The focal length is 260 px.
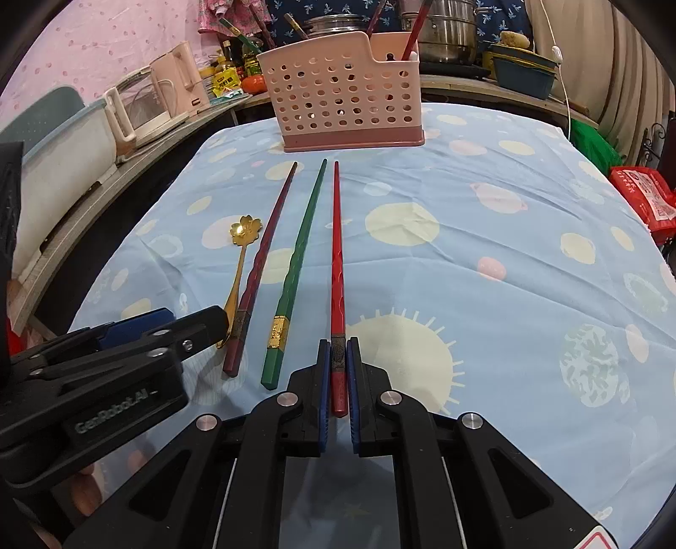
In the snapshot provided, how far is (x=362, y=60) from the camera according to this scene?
0.657 feet

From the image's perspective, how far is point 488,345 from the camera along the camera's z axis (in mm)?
115

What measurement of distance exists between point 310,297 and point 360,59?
0.824 feet

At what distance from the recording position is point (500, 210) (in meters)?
0.176

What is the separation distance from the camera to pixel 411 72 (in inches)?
8.00

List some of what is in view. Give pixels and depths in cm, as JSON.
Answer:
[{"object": "red chopstick", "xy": [338, 270], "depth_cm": 15.8}]

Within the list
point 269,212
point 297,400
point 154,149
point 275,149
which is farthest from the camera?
point 154,149

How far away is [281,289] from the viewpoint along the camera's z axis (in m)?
0.161

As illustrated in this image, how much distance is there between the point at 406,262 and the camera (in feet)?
0.519

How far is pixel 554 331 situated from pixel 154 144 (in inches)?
25.18

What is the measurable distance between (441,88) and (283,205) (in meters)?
0.589

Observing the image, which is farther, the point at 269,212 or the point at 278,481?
the point at 269,212

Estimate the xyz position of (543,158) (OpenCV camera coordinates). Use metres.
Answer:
(0.257, -0.158, 0.228)

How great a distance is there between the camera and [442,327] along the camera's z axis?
0.416 ft

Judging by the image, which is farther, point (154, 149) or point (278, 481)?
point (154, 149)

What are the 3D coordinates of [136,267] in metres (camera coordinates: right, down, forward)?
(-0.217, -0.018, 0.216)

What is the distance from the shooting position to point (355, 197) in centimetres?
21.2

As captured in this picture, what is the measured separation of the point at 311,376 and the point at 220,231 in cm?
18.0
